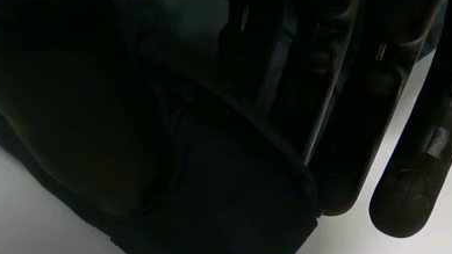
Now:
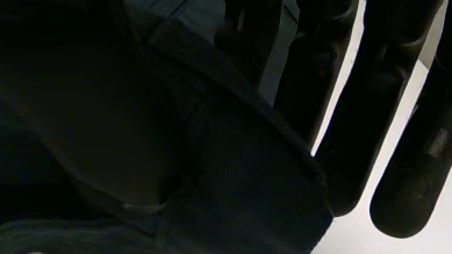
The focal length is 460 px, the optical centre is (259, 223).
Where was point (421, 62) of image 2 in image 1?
out of view
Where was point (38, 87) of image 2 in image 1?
on the gripper
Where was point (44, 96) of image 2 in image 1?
on the gripper
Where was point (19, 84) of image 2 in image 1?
on the gripper
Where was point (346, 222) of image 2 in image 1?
out of view
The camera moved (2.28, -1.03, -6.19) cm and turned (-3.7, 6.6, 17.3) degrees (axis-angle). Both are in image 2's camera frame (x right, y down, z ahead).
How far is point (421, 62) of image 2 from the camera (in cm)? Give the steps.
Same point in image 1: out of view, so can't triangulate
Estimated depth ≈ 60.6 cm
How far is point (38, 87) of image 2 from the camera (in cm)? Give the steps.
Same point in image 1: it moves with the camera, so can't triangulate
Estimated depth ≈ 7.0 cm
